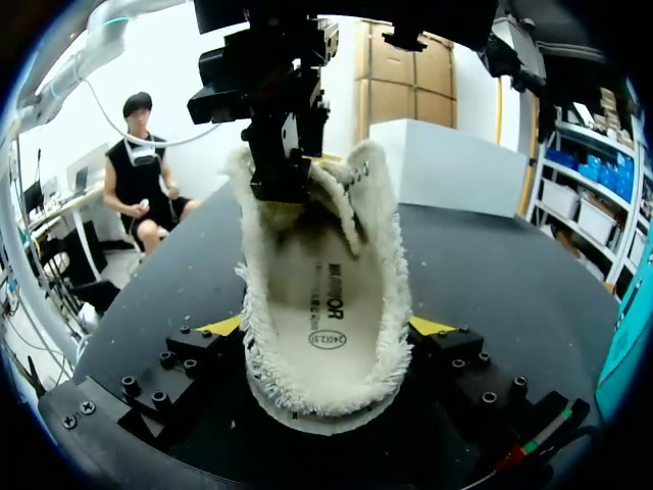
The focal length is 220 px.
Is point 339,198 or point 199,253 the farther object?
point 199,253

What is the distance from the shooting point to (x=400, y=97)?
46.17 inches

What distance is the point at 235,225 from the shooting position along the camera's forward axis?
25.8cm

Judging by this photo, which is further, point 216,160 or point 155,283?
point 216,160

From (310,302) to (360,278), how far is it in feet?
0.111

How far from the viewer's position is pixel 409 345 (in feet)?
0.249

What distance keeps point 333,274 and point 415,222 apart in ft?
0.637

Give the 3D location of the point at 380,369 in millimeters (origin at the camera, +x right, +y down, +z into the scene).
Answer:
(20, 47, 68)

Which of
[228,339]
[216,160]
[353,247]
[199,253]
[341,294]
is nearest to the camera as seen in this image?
[228,339]

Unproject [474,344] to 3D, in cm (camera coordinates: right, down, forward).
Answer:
(5.7, 3.9, 6.1)

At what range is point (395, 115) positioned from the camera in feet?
4.038

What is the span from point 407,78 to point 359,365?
167.3cm

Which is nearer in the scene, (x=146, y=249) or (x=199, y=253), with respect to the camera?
(x=199, y=253)

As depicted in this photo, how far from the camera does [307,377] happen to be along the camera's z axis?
0.074 m

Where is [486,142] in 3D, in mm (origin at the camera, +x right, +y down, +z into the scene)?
(284, -178, 276)

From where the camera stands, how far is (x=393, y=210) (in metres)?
0.099

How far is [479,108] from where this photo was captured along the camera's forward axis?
1.129 meters

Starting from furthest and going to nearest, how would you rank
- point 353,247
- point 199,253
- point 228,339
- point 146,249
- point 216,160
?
point 216,160
point 146,249
point 199,253
point 353,247
point 228,339

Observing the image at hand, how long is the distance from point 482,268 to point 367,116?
1.356m

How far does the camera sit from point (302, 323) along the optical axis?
104mm

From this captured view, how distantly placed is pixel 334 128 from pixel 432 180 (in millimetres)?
1263

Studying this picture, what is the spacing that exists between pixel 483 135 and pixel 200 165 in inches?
87.43

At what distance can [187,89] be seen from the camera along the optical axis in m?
1.083
